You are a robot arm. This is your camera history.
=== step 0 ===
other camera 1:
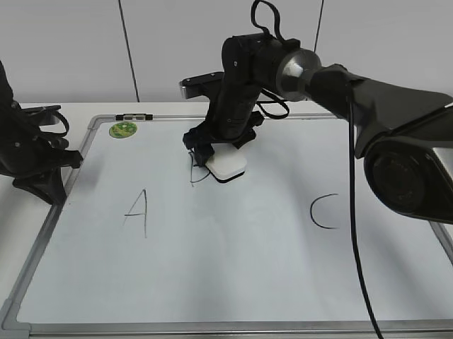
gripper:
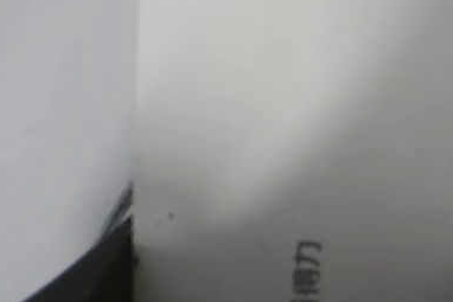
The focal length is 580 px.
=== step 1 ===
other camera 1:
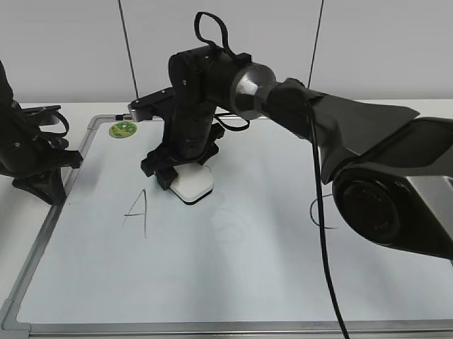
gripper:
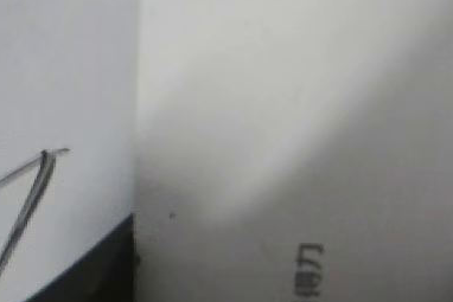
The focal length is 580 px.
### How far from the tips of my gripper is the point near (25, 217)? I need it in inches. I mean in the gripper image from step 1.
3.1 inches in a straight line.

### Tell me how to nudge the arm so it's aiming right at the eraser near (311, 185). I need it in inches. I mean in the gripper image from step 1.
0.0 inches to the right and 1.0 inches up.

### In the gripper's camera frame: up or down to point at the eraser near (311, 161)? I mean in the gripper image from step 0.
Up, in its own frame.

